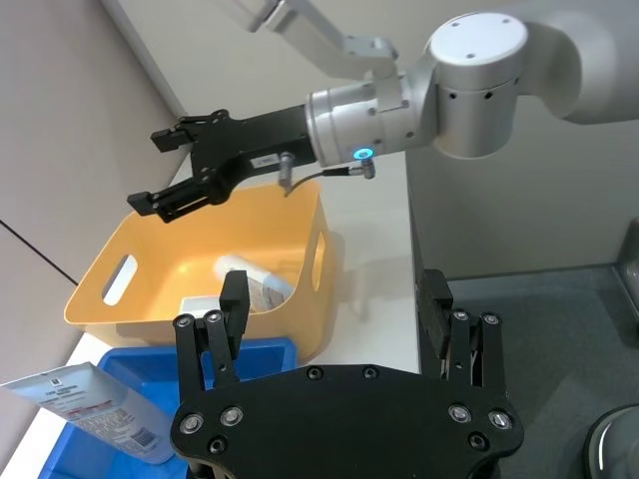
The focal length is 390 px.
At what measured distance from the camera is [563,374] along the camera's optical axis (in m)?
1.055

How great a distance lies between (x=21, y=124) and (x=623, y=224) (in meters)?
1.365

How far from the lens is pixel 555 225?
1.071 m

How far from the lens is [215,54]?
786mm

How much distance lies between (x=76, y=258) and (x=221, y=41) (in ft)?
1.605

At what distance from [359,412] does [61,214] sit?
0.707m

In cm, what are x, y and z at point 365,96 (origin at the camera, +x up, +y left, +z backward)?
(9.9, -3.2, -26.9)

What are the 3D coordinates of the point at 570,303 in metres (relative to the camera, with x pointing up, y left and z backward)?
(-0.195, -0.776, -1.200)

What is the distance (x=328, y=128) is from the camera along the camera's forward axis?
0.898 ft

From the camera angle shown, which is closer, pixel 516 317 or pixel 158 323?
pixel 158 323

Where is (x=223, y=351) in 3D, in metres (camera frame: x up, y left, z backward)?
(-0.040, 0.034, -0.139)

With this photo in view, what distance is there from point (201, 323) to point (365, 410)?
0.243ft

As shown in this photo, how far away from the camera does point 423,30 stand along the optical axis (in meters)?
0.724

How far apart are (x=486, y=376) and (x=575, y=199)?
3.504 ft

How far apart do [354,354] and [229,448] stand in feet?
1.205

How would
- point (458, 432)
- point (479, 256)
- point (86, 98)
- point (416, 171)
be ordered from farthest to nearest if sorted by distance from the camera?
1. point (479, 256)
2. point (416, 171)
3. point (86, 98)
4. point (458, 432)

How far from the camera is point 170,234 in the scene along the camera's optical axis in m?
0.593

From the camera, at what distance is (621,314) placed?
113.5 centimetres

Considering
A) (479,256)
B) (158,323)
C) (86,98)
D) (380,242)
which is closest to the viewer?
(158,323)

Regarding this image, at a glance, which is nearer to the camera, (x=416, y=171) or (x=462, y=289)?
(x=416, y=171)

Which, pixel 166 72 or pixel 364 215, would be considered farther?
pixel 166 72

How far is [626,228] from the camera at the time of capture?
3.490ft

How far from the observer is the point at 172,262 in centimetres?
62.5
